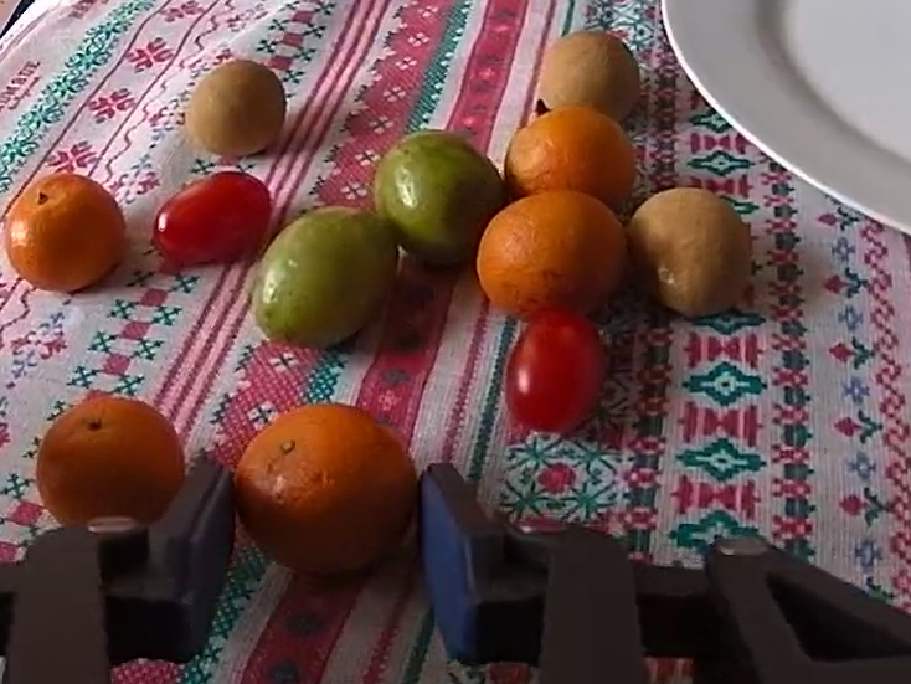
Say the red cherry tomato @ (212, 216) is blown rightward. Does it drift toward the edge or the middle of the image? The middle
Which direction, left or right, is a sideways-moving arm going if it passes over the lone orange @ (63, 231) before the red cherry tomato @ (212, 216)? Right
